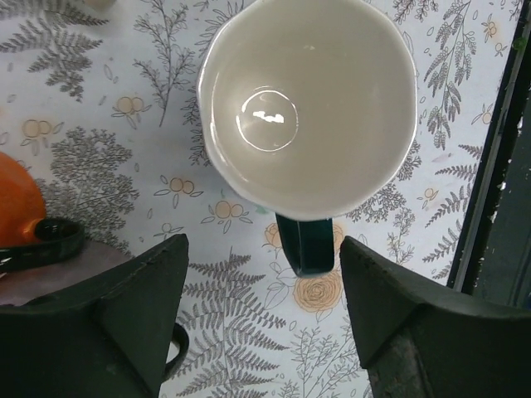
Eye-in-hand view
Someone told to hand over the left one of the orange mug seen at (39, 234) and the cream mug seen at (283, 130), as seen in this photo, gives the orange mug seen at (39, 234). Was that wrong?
no
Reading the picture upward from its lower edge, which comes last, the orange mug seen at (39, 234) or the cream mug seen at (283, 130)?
the cream mug
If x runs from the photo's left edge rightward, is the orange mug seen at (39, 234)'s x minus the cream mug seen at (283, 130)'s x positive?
no
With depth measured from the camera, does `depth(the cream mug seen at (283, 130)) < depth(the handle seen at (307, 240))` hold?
no
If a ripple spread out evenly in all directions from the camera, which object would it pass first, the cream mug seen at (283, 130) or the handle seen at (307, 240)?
the handle
